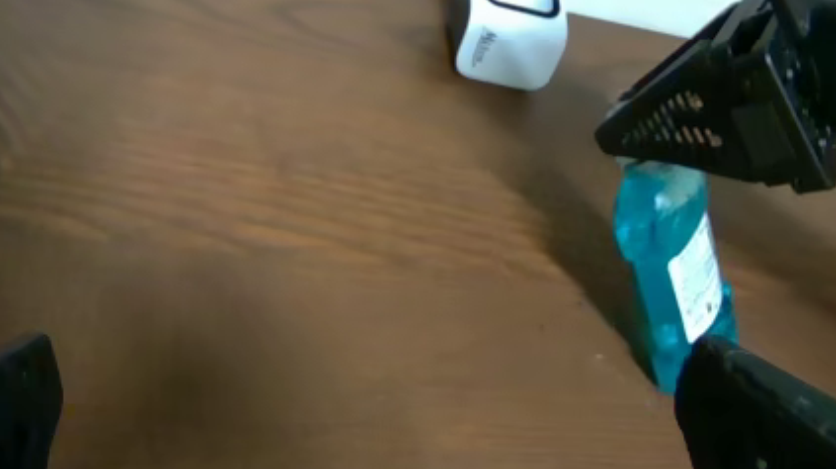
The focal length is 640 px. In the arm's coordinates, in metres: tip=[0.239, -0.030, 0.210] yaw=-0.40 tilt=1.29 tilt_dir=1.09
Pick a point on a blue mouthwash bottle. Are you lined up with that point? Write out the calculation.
Blue mouthwash bottle: at (674, 262)
Where the gripper would land if it went straight down: below the picture
Error right in the picture ≈ 0.210 m
Error up in the picture ≈ 0.160 m
Picture right, in the arm's axes = (cos(yaw), sin(yaw)) = (cos(-0.40), sin(-0.40)) = (0.921, -0.389)
Picture up, in the arm's axes = (-sin(yaw), cos(yaw)) = (0.389, 0.921)
Move = error right * picture right + error up * picture up = 0.210 * (0.921, -0.389) + 0.160 * (0.389, 0.921) = (0.256, 0.066) m
New position = tip + move = (0.239, -0.030) + (0.256, 0.066) = (0.495, 0.036) m
Length of the move = sqrt(0.256^2 + 0.066^2) = 0.264 m
Lined up (within 0.02 m)? 0.264 >= 0.02, so no
